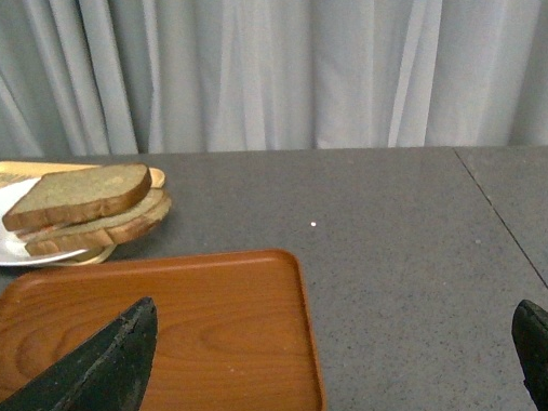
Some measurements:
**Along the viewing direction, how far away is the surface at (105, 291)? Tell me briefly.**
Along the camera's viewing axis, the surface at (105, 291) is 45.2 cm out.

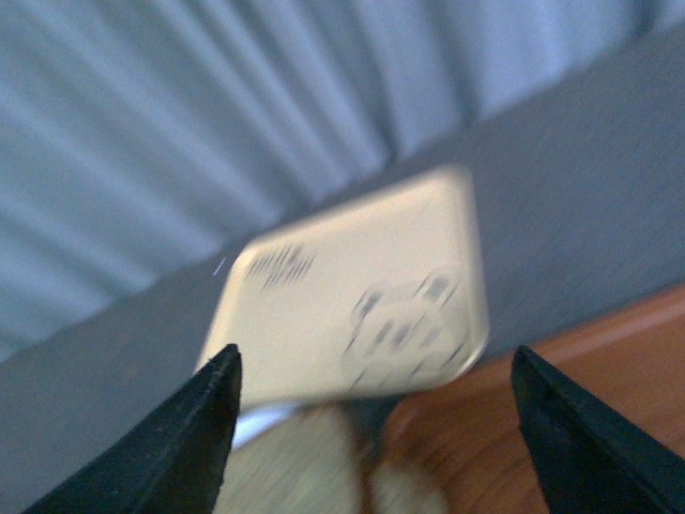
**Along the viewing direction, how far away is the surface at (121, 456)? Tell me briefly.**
Along the camera's viewing axis, the surface at (121, 456) is 6.5 cm out.

